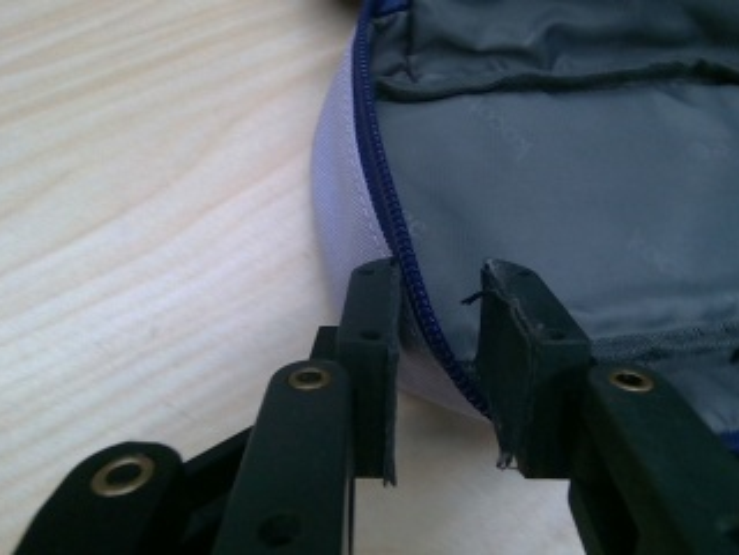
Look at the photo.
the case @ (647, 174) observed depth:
17 cm.
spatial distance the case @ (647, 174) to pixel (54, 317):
19 cm.
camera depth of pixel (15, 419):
13 cm.
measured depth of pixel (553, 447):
8 cm.
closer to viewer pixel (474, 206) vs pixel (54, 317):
Pixel (54, 317).
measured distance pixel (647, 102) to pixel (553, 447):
16 cm.
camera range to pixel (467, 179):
16 cm.
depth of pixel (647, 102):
18 cm.
